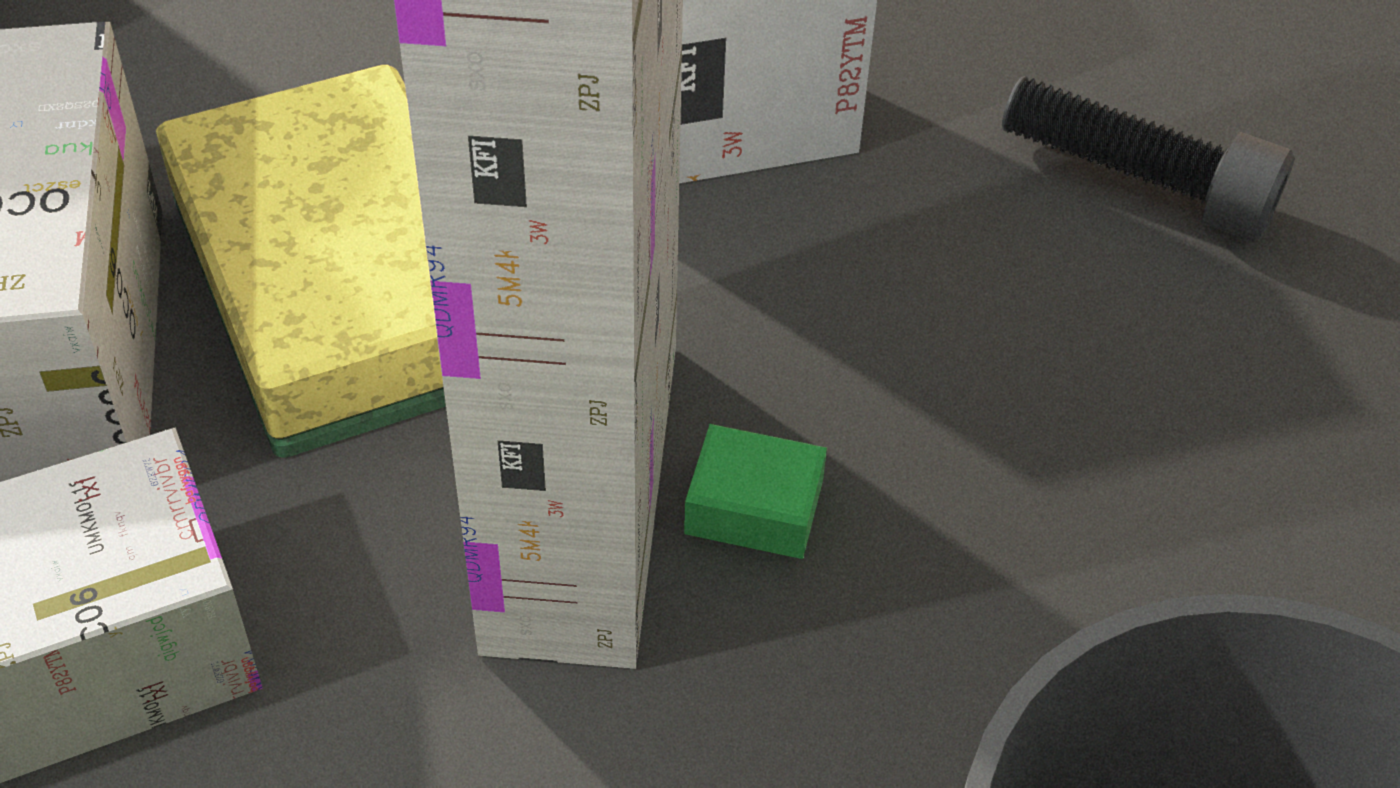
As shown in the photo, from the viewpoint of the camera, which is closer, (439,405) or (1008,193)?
(439,405)

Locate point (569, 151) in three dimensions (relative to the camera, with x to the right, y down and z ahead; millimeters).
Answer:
(-19, -36, 264)

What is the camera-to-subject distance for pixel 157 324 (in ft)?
1.412

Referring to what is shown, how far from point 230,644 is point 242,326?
7.9cm

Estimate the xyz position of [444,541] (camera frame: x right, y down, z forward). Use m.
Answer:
(-0.056, 0.032, 0.390)

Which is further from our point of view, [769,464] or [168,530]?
[769,464]

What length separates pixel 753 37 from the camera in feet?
1.434

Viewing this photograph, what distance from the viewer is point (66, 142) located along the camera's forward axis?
1.252 ft

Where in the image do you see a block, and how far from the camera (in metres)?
[755,491], 0.383 metres

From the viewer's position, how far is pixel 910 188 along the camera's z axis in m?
0.469

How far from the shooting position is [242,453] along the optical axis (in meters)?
0.405

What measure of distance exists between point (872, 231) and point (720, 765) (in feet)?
0.523

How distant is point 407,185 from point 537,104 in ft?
0.573

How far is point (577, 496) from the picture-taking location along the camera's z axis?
326mm

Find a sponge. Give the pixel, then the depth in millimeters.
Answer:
[314,253], 410 millimeters

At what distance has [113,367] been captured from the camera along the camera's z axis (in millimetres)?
374

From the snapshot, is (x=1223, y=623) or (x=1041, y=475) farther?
(x=1041, y=475)

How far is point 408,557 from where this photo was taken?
0.387 m

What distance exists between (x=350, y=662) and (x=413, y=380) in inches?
2.68
